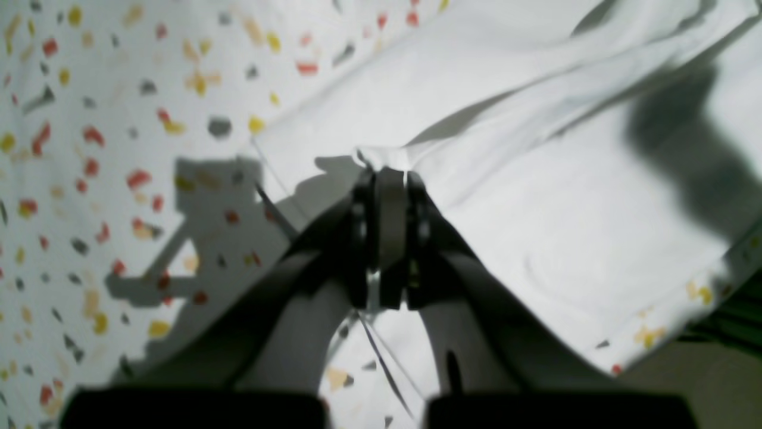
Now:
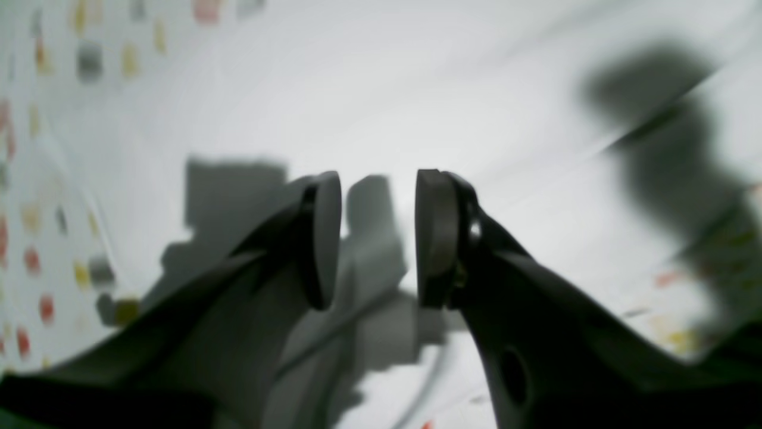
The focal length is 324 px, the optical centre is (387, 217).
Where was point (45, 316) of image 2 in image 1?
hidden
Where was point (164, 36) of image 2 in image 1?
[275, 88]
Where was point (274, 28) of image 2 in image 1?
[362, 72]
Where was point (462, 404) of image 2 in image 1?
hidden
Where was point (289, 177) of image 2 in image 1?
hidden
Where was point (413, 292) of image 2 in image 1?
hidden
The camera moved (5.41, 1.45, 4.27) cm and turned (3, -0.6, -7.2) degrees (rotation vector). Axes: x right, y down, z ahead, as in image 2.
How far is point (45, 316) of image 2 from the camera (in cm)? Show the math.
Match in image 1: hidden, so can't triangulate
Depth ≈ 15.4 cm
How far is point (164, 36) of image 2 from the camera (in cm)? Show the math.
Match in image 1: (275, 88)
Lens distortion: small
Without the rotation = (275, 88) rotated by (-3, 0.6, 7.2) degrees = (297, 95)
Parallax in x = 297 − 164 = 133 px
Pixels from centre = 297 − 387 = -90 px
Depth = (focal length × move right − pixels from centre × move ahead) / parallax = (324 × 5.41 − (-90) × 4.27) / 133 = (1752.84 − (-384.3)) / 133 = 2137.14 / 133 = 16.1 cm
